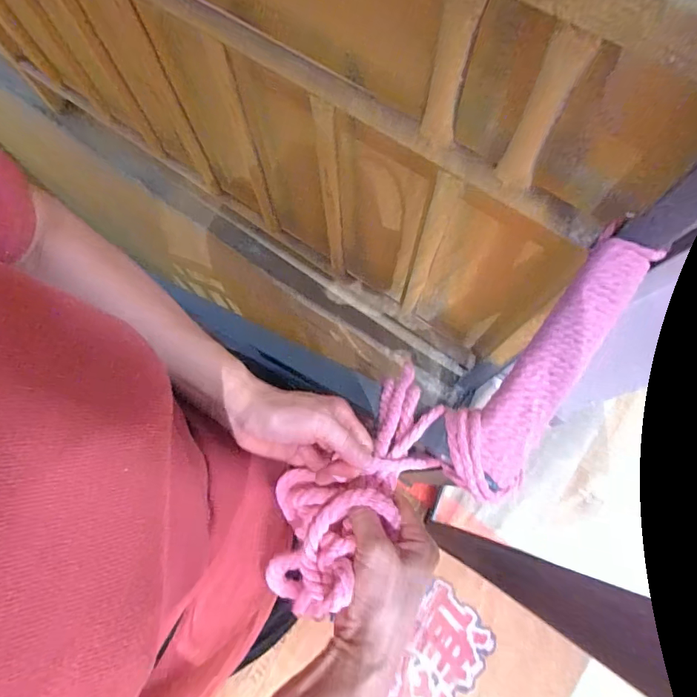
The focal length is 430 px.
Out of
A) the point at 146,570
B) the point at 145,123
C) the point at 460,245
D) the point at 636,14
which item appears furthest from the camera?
the point at 145,123

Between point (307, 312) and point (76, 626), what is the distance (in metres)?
1.085

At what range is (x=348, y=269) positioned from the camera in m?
0.978

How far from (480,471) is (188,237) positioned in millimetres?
1225

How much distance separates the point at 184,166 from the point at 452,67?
0.939m

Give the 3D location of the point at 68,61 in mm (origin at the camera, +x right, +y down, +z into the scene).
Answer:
(-696, -712, 1061)

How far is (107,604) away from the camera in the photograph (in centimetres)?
18.3

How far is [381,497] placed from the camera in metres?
0.344

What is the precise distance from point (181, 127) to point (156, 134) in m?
0.150

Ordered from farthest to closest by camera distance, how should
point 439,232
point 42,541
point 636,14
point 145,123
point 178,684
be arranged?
point 145,123 > point 439,232 > point 178,684 > point 636,14 > point 42,541

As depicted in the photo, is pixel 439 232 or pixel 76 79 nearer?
pixel 439 232

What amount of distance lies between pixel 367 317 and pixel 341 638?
942 mm

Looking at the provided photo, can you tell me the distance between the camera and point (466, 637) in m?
0.944

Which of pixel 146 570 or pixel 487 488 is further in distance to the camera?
pixel 487 488

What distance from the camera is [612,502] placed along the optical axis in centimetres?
101.8

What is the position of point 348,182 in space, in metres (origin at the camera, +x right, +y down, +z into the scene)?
(-0.001, -0.287, 0.739)

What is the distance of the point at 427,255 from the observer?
2.329ft

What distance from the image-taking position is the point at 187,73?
778 mm

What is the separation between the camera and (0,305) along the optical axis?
7.35 inches

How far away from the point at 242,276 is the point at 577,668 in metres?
1.264

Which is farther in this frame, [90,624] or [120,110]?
[120,110]

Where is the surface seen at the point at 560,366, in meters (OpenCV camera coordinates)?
(0.195, 0.017, 0.394)

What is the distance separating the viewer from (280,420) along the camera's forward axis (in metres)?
0.336
